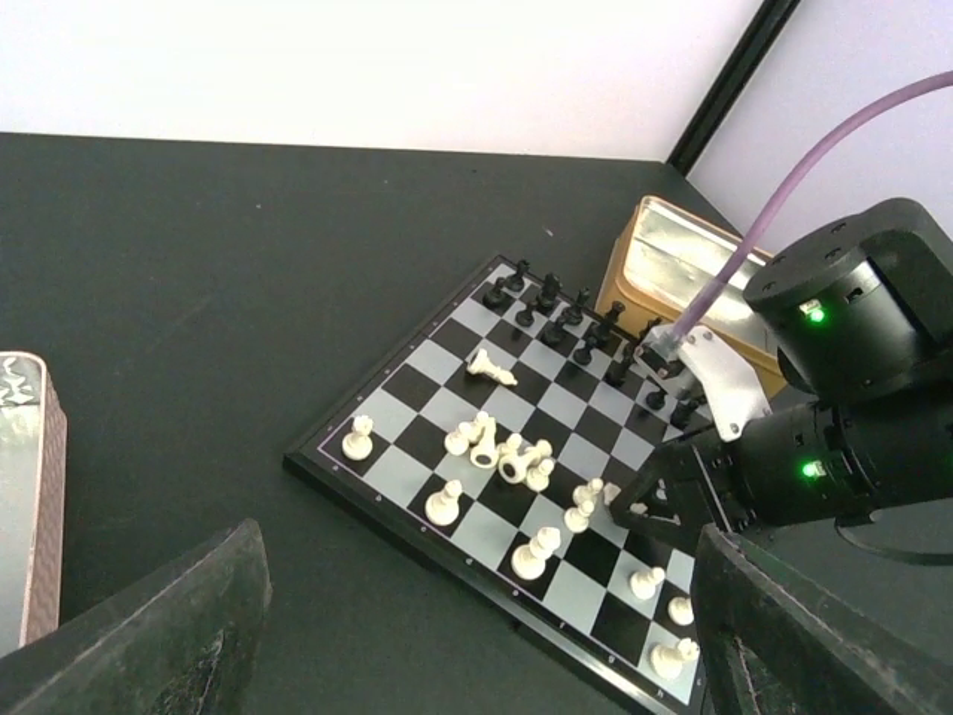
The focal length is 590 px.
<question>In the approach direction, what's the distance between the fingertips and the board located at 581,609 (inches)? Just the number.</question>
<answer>6.6</answer>
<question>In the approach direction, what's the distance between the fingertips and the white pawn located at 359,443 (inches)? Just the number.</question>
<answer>8.8</answer>
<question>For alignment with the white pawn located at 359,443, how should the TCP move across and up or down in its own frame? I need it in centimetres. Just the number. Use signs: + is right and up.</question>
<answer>[-7.6, -12.5]</answer>
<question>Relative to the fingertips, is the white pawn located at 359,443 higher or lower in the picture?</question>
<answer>Higher.</answer>
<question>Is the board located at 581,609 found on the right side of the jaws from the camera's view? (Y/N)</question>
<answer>Y.</answer>
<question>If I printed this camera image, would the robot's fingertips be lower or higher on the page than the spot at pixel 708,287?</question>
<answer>Lower.</answer>
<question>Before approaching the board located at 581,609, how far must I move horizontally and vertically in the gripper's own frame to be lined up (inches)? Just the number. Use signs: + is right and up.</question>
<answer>[2.2, -8.0]</answer>
